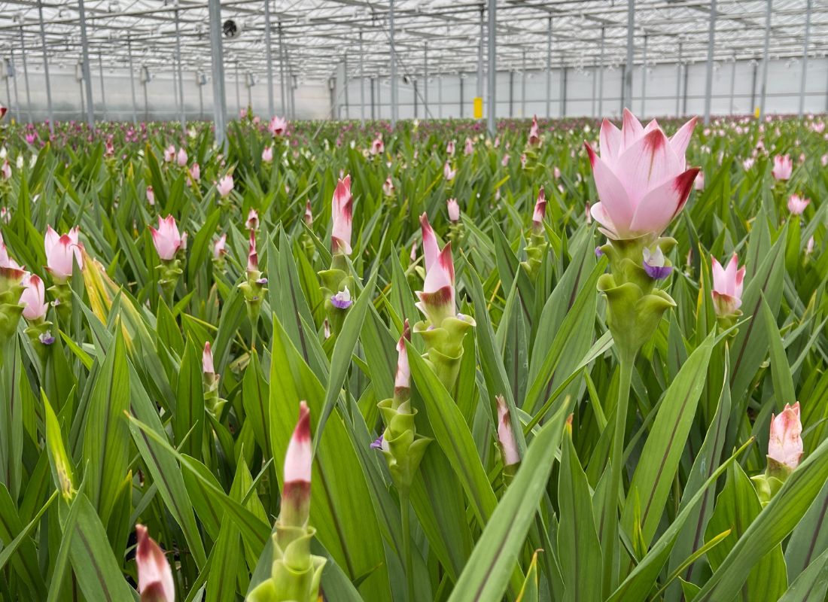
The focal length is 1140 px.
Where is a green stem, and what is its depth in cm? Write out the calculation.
Location: (616, 478)
Edge pixels: (606, 595), (626, 354)
Size in the image = √((626 − 606)² + (595 − 354)²) = 242 px
Physical size ≈ 19.1 cm
Distance from the camera = focal length × physical size ÷ size in the image = 1140 × 19.1 ÷ 242 = 90.0 cm
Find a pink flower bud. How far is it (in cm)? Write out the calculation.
Location: (786, 437)
Edge pixels: (784, 465), (787, 404)
Size in the image = √((787 − 784)² + (465 − 404)²) = 61 px
Physical size ≈ 5.1 cm
Distance from the camera = focal length × physical size ÷ size in the image = 1140 × 5.1 ÷ 61 = 95.3 cm
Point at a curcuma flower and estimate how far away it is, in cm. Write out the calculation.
Location: (639, 177)
Edge pixels: (626, 237), (652, 121)
Size in the image = √((652 − 626)² + (237 − 121)²) = 119 px
Physical size ≈ 8.6 cm
Distance from the camera = focal length × physical size ÷ size in the image = 1140 × 8.6 ÷ 119 = 82.4 cm
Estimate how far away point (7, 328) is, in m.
1.133
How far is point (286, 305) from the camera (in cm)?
117.5
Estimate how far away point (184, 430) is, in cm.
120.4
